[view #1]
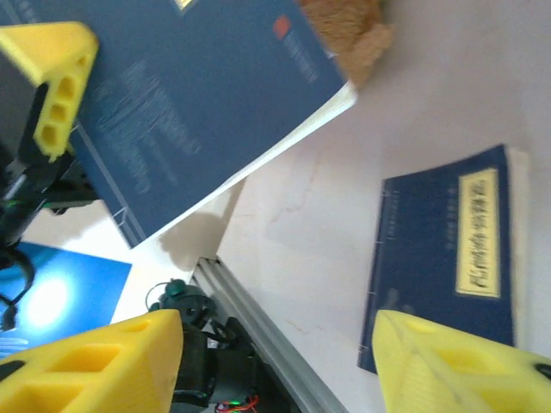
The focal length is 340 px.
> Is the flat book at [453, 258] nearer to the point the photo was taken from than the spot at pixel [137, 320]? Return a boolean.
false
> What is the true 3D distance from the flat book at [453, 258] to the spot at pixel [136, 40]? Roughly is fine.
10 in
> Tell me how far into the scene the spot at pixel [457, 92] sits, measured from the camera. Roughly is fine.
12 in
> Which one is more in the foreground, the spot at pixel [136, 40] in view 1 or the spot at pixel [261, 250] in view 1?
the spot at pixel [136, 40] in view 1
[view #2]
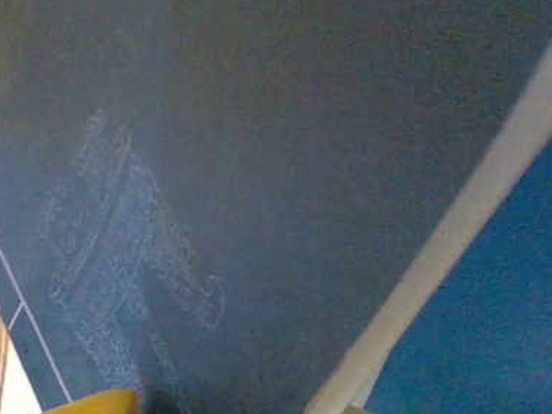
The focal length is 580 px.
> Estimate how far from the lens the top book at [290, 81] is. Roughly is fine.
3 in
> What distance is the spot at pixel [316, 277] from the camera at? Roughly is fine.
3 in
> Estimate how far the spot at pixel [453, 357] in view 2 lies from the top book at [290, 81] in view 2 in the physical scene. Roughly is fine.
6 in
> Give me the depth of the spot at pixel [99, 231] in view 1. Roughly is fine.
24 in
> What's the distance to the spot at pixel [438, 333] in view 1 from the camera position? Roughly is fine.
3 in
